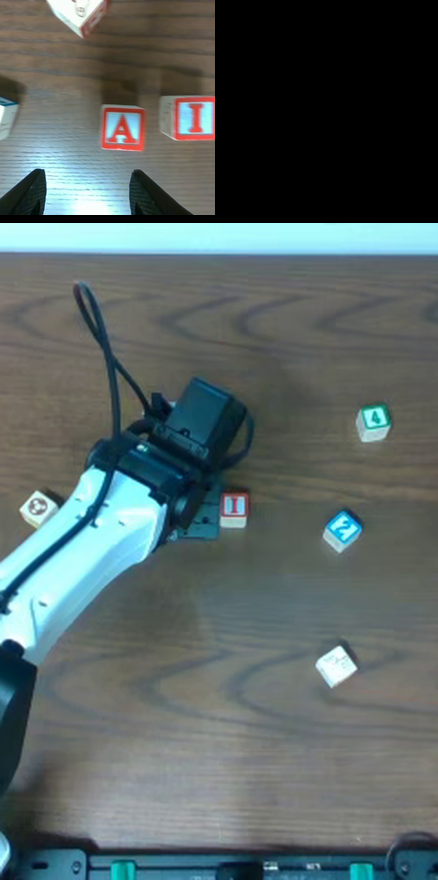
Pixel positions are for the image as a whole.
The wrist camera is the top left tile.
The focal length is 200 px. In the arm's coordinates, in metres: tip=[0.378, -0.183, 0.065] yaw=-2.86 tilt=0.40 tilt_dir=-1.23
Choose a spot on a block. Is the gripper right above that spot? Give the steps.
Block: pixel (122, 128)
Spot straight below the gripper: (87, 143)
Gap right in the picture ≈ 0.025 m
Gap up in the picture ≈ 0.018 m
Picture right, in the arm's axes = (cos(yaw), sin(yaw)) = (cos(-2.86), sin(-2.86)) = (-0.961, -0.278)
Picture up, in the arm's axes = (-sin(yaw), cos(yaw)) = (0.278, -0.961)
Move = gap right · picture right + gap up · picture up = 0.025 · (-0.961, -0.278) + 0.018 · (0.278, -0.961) = (-0.019, -0.024) m
New position = tip + move = (0.378, -0.183) + (-0.019, -0.024) = (0.359, -0.207) m
Distance to move = √((-0.019)² + (-0.024)²) = 0.031 m
Lined up (within 0.02 m)? 0.031 ≥ 0.02, so no
